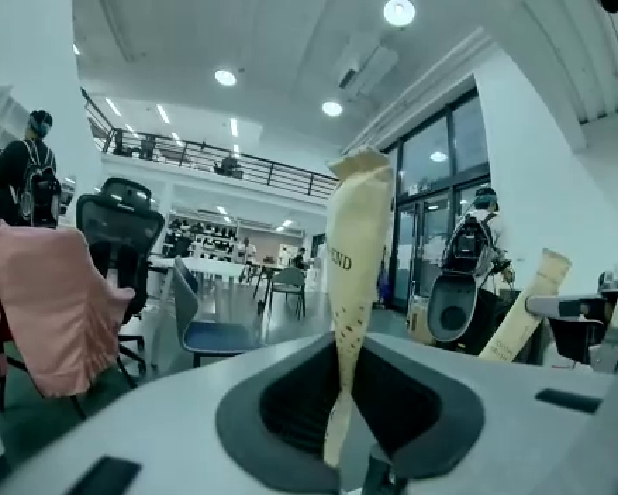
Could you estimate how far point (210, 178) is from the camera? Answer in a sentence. The depth at point (210, 178) is 5.22 m.
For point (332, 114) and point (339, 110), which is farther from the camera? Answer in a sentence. Comparing point (339, 110) and point (332, 114), the more distant object is point (332, 114).
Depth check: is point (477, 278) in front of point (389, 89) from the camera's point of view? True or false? True.
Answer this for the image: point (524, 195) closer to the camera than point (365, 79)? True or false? True.
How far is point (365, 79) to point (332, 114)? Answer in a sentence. The Euclidean distance from point (365, 79) to point (332, 114) measures 1.75 m.
